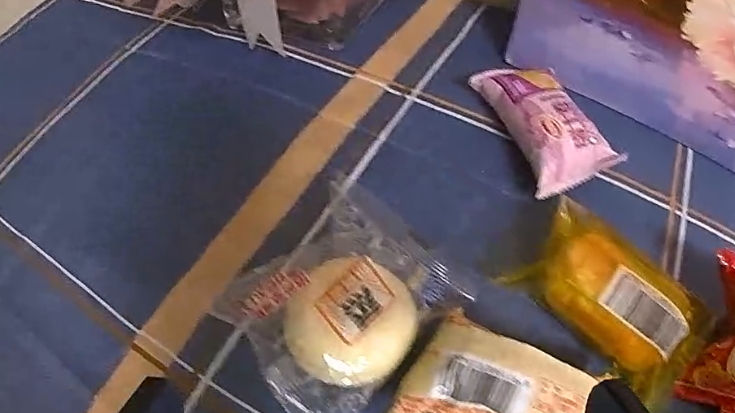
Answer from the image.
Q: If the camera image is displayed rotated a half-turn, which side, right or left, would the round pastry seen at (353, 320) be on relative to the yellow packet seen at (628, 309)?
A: right
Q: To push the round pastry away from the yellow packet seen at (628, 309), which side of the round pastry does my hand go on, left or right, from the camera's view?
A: right
